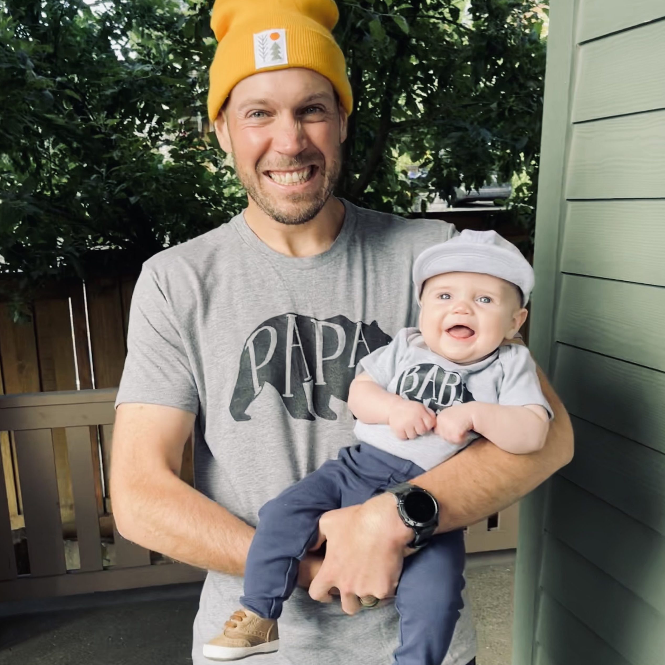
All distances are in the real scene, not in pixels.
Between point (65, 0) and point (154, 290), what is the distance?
7.50 feet

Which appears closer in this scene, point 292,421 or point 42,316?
point 292,421

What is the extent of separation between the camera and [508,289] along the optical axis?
127cm

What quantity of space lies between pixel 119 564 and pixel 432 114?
256 centimetres

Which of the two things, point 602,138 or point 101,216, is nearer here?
point 602,138

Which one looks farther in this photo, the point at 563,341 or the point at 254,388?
the point at 563,341

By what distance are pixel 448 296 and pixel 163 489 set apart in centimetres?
64

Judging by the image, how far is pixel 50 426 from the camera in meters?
2.77

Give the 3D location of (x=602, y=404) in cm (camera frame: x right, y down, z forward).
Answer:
(64, 17, 160)

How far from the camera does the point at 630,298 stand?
1462 millimetres

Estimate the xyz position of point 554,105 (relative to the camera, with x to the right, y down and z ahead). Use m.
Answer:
(0.54, -0.55, 1.63)

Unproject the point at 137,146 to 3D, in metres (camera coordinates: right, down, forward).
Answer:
(-0.90, -0.86, 3.12)

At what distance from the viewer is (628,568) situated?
1.58m

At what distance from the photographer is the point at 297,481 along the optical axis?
1334 mm

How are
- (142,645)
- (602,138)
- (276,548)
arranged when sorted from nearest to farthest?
(276,548) → (602,138) → (142,645)

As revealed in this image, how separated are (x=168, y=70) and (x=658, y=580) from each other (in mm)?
2762

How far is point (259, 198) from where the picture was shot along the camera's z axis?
4.55 ft

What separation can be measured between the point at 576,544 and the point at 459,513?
2.44ft

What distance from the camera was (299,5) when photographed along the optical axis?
4.68 feet

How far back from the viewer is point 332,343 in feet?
4.49

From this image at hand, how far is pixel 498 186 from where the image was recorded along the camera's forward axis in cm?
372

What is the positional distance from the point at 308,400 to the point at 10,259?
6.88 feet

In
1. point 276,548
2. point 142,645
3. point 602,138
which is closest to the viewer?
point 276,548
